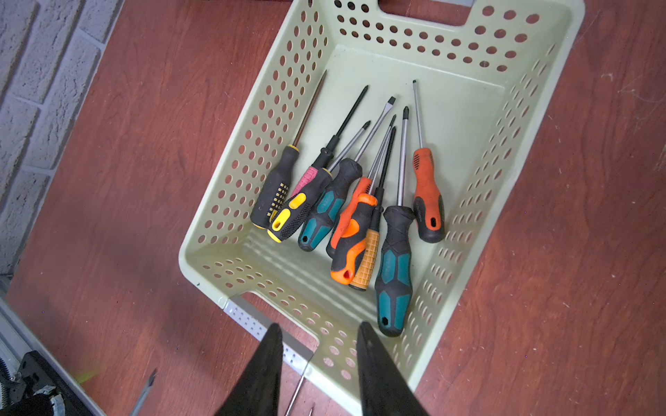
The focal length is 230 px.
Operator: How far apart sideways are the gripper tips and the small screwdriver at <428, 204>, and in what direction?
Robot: Right 9.4 cm.
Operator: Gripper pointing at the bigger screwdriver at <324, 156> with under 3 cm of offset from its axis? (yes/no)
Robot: Yes.
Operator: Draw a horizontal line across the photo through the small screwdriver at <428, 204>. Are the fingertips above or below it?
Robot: Below.
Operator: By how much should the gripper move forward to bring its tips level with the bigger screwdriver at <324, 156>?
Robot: About 19.1 cm.
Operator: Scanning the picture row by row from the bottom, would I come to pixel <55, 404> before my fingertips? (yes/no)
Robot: Yes.
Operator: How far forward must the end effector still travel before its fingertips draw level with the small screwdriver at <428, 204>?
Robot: About 12.9 cm.
